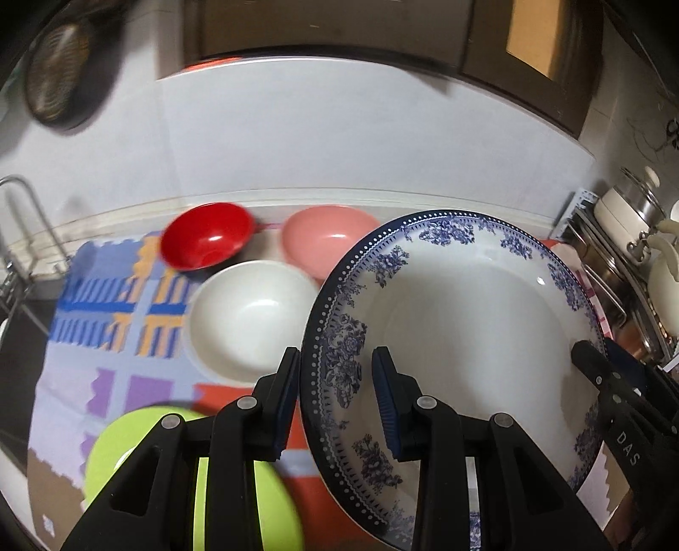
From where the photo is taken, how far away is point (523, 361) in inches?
4.65

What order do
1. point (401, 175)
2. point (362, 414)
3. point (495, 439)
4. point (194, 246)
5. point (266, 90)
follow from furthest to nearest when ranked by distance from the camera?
point (401, 175)
point (194, 246)
point (266, 90)
point (362, 414)
point (495, 439)

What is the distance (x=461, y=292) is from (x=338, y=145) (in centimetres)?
25.6

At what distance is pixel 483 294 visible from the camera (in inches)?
5.52

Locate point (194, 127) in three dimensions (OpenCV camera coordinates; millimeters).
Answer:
(-181, -204, 248)

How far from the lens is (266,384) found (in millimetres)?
89

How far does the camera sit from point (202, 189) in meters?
0.320

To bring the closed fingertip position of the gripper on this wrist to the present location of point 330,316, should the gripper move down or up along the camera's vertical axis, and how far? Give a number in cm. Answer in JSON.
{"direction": "up", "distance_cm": 2.1}

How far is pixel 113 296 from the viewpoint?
26.5cm

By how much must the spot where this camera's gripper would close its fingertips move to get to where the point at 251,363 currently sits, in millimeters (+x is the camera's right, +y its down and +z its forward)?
(-82, 39, 106)

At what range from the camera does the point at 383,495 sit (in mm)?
81

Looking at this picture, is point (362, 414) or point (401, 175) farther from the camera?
point (401, 175)

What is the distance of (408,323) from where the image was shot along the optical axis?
0.429 ft

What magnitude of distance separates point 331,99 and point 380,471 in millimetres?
344

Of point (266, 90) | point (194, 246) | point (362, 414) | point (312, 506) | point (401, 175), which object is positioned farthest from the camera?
point (401, 175)

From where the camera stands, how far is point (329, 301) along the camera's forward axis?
0.128 m

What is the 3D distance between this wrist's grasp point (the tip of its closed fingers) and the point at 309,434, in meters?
0.045

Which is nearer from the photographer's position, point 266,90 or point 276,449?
point 276,449

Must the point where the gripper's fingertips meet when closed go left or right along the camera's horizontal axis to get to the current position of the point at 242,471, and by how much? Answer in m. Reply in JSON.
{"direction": "left", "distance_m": 0.022}

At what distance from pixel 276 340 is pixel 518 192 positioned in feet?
1.528

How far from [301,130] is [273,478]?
36.0 centimetres

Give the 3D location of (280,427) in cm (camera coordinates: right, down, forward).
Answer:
(-1.8, 4.4, 7.3)

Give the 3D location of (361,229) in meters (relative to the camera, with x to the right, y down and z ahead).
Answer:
(0.032, -0.074, 0.327)

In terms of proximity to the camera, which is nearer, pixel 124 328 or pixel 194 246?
pixel 124 328

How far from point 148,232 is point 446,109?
0.475 meters

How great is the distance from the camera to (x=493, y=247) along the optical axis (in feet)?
0.518

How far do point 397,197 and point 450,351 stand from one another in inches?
11.71
